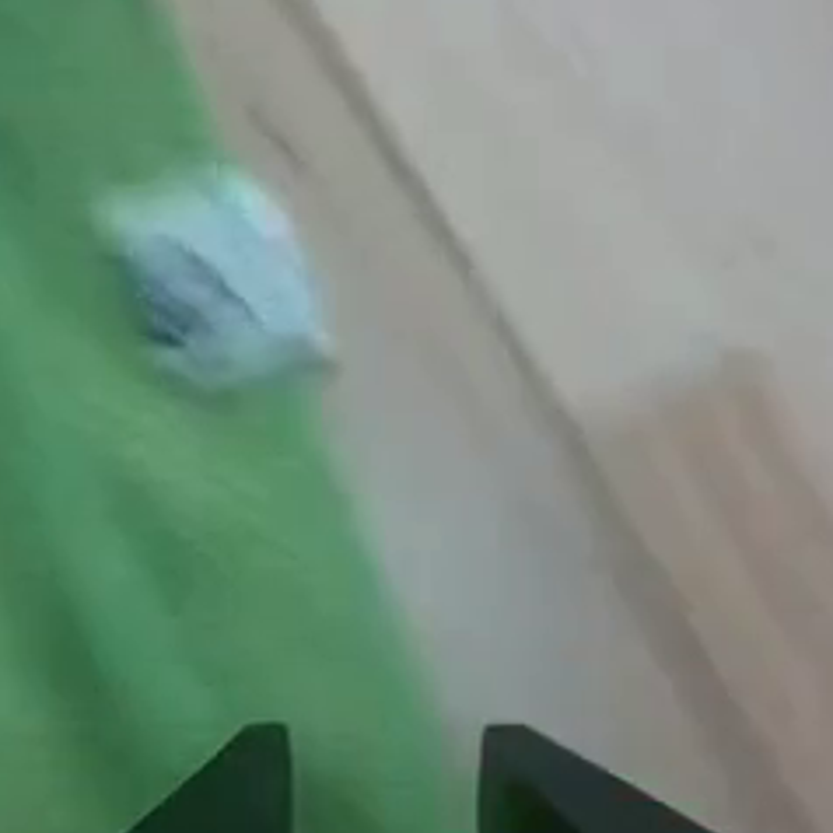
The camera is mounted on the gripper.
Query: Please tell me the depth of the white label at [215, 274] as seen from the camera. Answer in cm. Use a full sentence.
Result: The z-distance from the camera to the white label at [215, 274] is 13.1cm.
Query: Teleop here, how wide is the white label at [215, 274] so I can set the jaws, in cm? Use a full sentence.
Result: For the white label at [215, 274], the width is 2.1cm.
